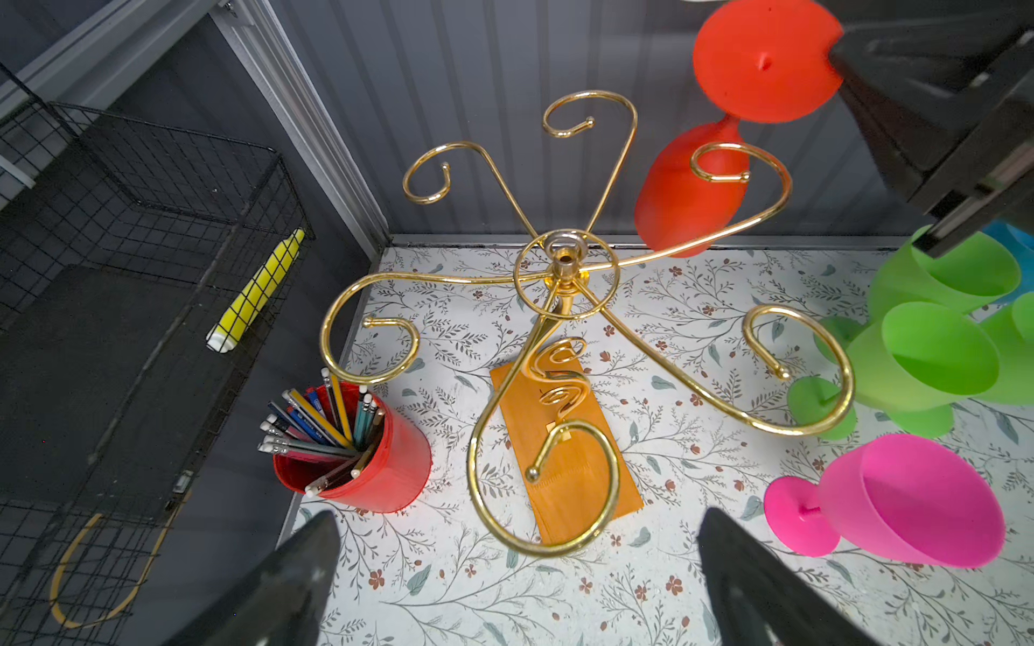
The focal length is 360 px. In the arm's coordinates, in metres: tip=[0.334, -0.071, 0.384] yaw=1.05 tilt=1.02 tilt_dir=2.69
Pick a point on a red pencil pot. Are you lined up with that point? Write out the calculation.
Red pencil pot: at (389, 485)
Where the gripper would land if lowered vertically: (550, 557)
Error right in the picture ≈ -0.159 m
Error up in the picture ≈ 0.059 m
Picture right, in the arm's axes = (cos(yaw), sin(yaw)) = (cos(1.05), sin(1.05)) = (0.498, 0.867)
Picture up, in the arm's axes = (-sin(yaw), cos(yaw)) = (-0.867, 0.498)
Move = error right × picture right + error up × picture up = -0.159 × (0.498, 0.867) + 0.059 × (-0.867, 0.498) = (-0.130, -0.108) m
Target = tip + move = (0.334, -0.071) + (-0.130, -0.108) = (0.204, -0.179) m
Length of the move = √((-0.130)² + (-0.108)²) = 0.169 m
Lined up (within 0.02 m)? 0.169 ≥ 0.02, so no
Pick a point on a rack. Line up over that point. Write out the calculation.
Rack: at (91, 216)
Where the gripper would land if lowered vertically: (550, 557)
Error right in the picture ≈ -0.334 m
Error up in the picture ≈ 0.209 m
Picture right, in the arm's axes = (cos(yaw), sin(yaw)) = (cos(1.05), sin(1.05)) = (0.498, 0.867)
Picture up, in the arm's axes = (-sin(yaw), cos(yaw)) = (-0.867, 0.498)
Move = error right × picture right + error up × picture up = -0.334 × (0.498, 0.867) + 0.209 × (-0.867, 0.498) = (-0.348, -0.185) m
Target = tip + move = (0.334, -0.071) + (-0.348, -0.185) = (-0.014, -0.256) m
Length of the move = √((-0.348)² + (-0.185)²) = 0.394 m
Lined up already (within 0.02 m)? 0.394 ≥ 0.02, so no
